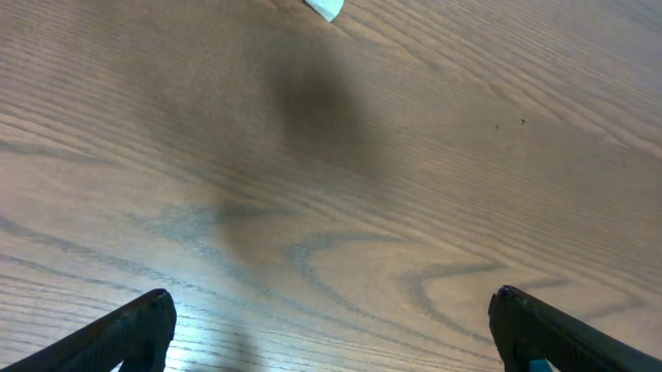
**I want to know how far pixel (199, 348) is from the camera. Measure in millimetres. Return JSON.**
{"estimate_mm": 253}

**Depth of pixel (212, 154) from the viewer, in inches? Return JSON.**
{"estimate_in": 10.9}

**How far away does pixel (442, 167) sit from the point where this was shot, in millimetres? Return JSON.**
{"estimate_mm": 335}

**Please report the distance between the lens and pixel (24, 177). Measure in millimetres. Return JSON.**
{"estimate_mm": 240}

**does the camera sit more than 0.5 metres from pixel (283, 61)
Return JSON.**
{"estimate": false}

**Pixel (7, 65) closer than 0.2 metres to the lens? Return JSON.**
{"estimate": false}

